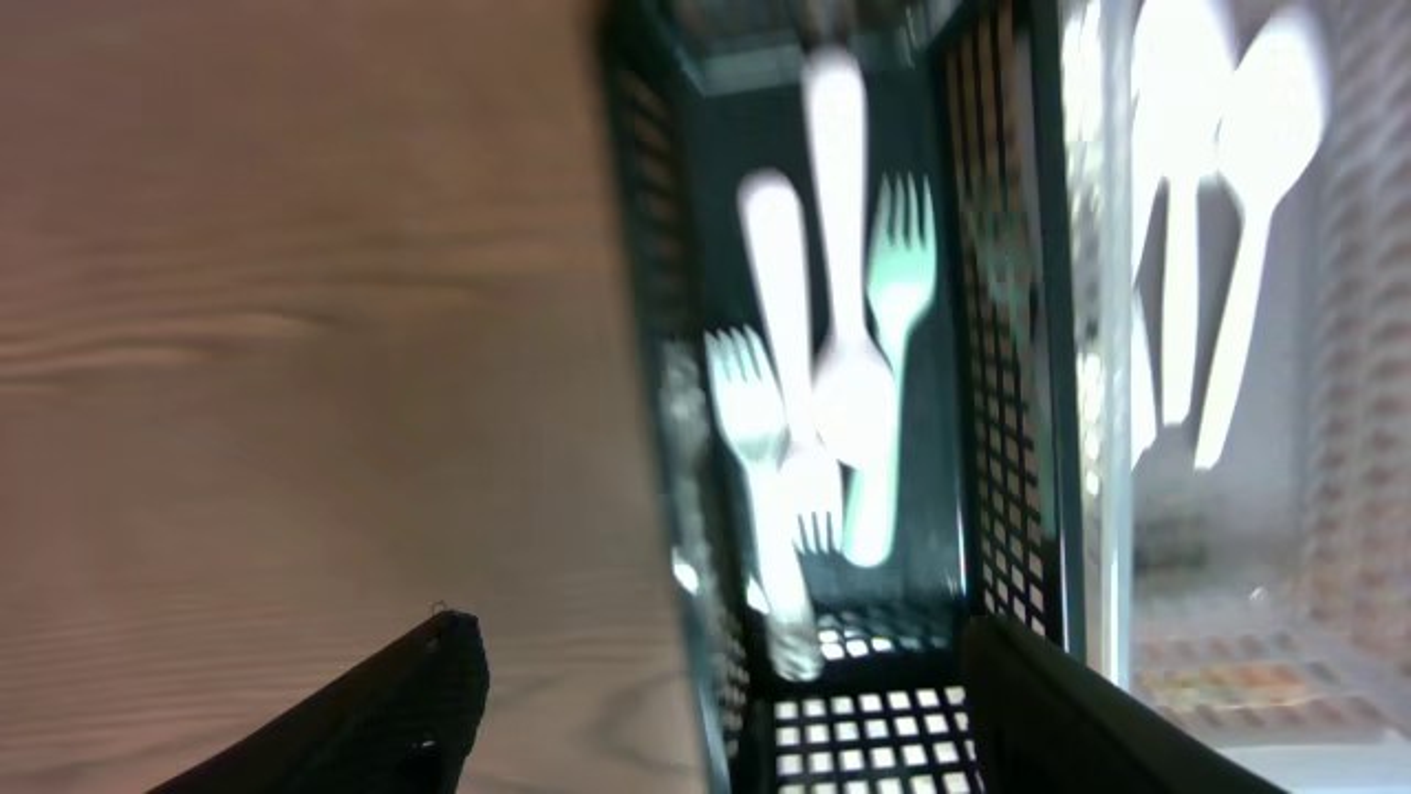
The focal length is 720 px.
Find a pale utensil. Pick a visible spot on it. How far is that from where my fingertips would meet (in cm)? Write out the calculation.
Where the fingertips would meet: at (704, 651), depth ≈ 9.5 cm
Pale utensil: at (905, 223), depth ≈ 28.9 cm
Ahead = object depth − fingertip depth = 28.9 − 9.5 = 19.4 cm
Right of the fingertips ≈ 7.9 cm
Down from the fingertips ≈ -10.4 cm
Straight-line distance = √(ahead² + right² + down²) = √(19.4² + 7.9² + (-10.4)²) = 23.4 cm
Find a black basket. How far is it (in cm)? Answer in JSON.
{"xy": [865, 728], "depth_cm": 29.8}
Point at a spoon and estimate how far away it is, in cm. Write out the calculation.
Location: (854, 384)
Edges: (841, 48), (856, 465)
Size in the image = √((856 − 841)² + (465 − 48)²) = 417 px
Real size ≈ 16.8 cm
Depth = focal length × real size ÷ size in the image = 720 × 16.8 ÷ 417 = 29.0 cm
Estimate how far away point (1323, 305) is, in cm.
28.8
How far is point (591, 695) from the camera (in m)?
0.34
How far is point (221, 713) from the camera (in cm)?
35.9
